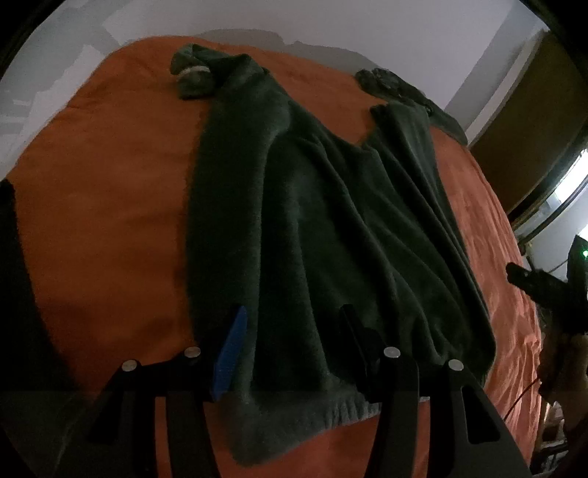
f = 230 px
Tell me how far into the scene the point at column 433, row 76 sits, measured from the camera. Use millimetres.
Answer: approx. 723 millimeters
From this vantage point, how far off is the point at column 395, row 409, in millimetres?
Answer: approx. 51 millimeters
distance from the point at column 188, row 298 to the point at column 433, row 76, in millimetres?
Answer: approx. 1317 millimeters
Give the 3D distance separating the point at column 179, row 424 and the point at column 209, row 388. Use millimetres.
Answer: approx. 21 millimeters
